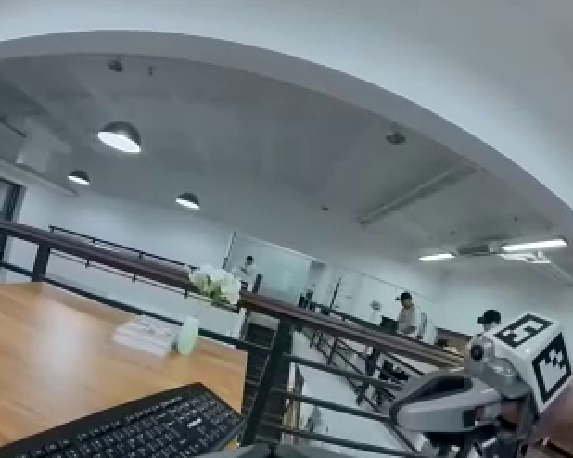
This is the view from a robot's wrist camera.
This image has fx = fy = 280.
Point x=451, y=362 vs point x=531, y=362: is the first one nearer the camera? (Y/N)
N.
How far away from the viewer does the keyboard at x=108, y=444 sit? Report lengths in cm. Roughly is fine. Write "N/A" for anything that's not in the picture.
25 cm.
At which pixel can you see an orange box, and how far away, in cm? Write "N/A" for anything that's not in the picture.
N/A
